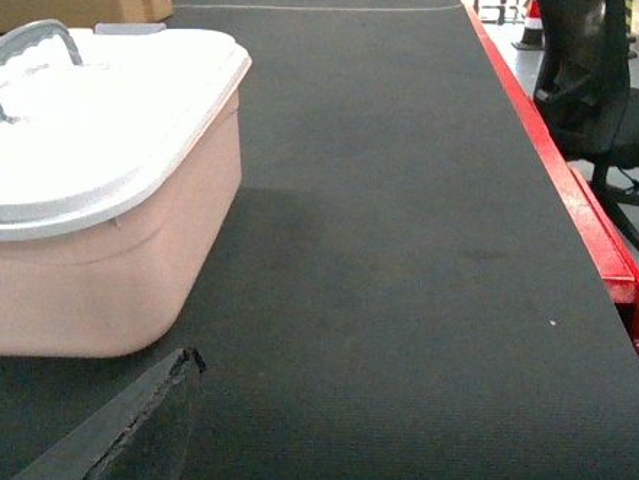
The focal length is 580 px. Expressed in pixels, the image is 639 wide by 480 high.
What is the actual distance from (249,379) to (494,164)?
0.422 metres

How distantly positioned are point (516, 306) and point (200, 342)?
242 millimetres

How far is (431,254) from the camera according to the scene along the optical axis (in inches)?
20.34

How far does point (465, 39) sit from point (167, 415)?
123.7cm

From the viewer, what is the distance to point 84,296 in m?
0.370

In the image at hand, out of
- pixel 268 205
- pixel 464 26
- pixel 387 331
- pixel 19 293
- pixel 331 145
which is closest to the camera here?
pixel 19 293

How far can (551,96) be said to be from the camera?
172.3cm

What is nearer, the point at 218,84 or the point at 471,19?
the point at 218,84

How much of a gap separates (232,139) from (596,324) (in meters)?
0.351

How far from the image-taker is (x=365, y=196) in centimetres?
62.0

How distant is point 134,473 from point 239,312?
1.233ft

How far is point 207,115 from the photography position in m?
0.427

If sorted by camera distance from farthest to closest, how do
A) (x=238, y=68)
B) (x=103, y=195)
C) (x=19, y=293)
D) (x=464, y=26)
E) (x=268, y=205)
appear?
(x=464, y=26) → (x=268, y=205) → (x=238, y=68) → (x=19, y=293) → (x=103, y=195)

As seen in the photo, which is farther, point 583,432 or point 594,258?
point 594,258

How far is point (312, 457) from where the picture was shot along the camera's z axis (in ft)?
1.216

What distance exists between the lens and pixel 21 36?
415 millimetres

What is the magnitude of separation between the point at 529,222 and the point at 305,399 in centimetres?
30.2

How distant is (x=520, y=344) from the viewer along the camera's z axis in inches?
16.16

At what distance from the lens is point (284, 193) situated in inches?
24.92

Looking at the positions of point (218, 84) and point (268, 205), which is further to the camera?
point (268, 205)

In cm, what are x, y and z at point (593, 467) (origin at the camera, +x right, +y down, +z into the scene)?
(16.9, 14.2, 34.5)

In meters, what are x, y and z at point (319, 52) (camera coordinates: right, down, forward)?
(0.001, -0.363, 1.126)

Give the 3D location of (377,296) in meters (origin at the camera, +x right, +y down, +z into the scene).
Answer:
(0.047, 0.045, 0.467)
